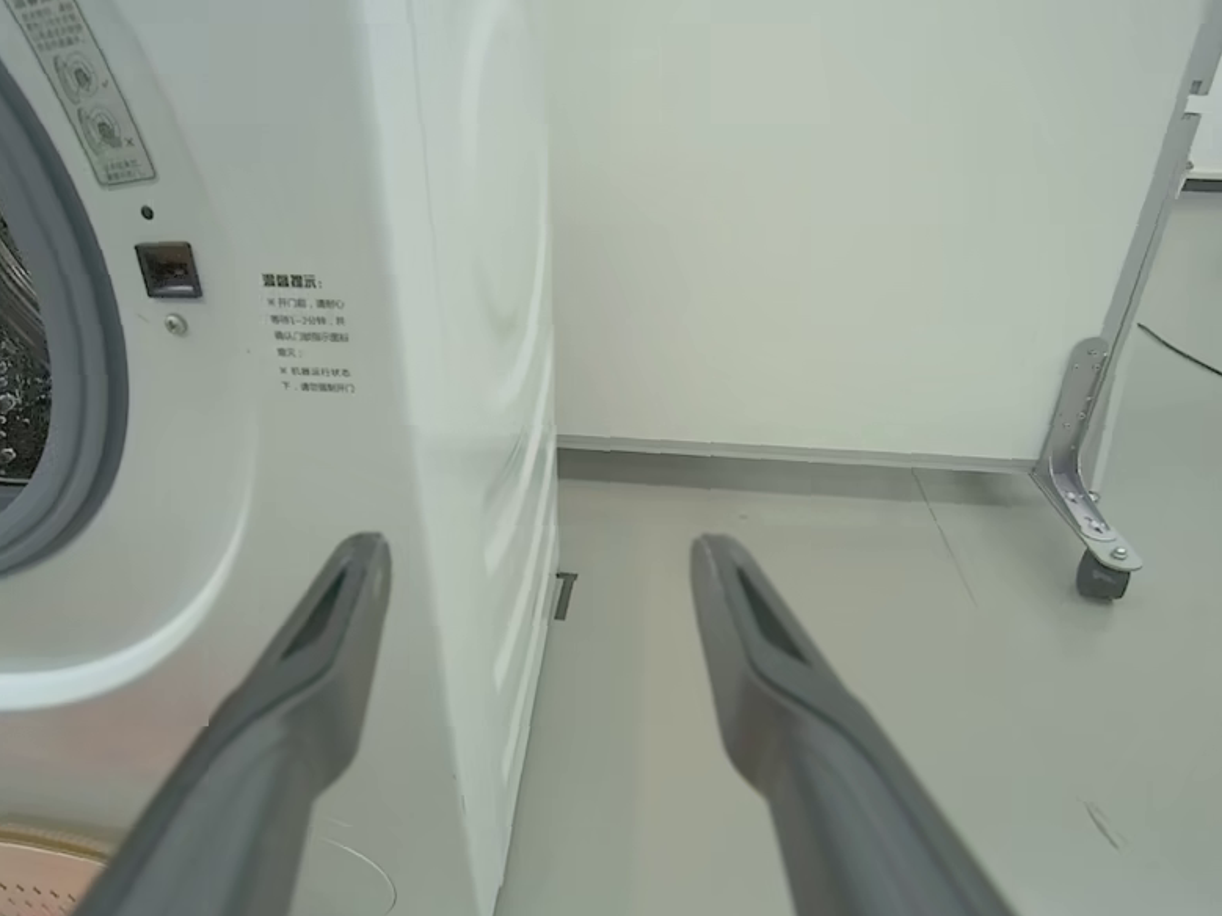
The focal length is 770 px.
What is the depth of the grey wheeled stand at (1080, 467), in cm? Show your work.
True span ≈ 25.8 cm
Endpoints: (1067, 366), (1098, 599)
Span in the image = √((1098 - 1067)² + (599 - 366)²) = 235 px
Distance from the camera = focal length × true span / span in the image = 770 × 25.8 / 235 = 84.5 cm
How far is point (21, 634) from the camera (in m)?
0.41
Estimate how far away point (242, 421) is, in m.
0.31
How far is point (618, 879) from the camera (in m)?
0.56
